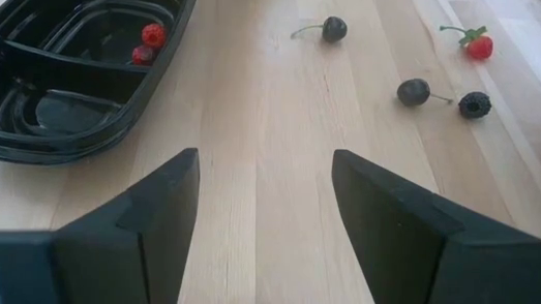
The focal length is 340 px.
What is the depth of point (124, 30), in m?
0.35
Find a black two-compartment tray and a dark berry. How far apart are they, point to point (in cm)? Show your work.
Black two-compartment tray: pixel (41, 88), depth ≈ 28.5 cm
Dark berry: pixel (474, 103), depth ≈ 29.4 cm
Difference across the image ≈ 37.8 cm
Depth difference = 29.4 - 28.5 = 0.9 cm
Distance = sqrt(difference across the image^2 + depth difference^2) = sqrt(37.8^2 + 0.9^2) = 37.8 cm
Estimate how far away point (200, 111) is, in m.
0.30
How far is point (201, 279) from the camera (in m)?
0.21
